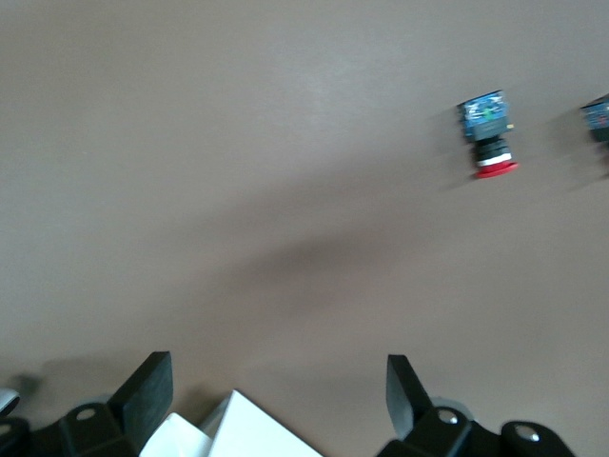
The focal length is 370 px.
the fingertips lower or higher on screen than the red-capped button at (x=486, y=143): lower
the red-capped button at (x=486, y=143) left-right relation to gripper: right
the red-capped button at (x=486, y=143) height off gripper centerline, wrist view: 121 millimetres up
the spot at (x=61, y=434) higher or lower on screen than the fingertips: lower
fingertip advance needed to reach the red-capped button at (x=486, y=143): 209 millimetres
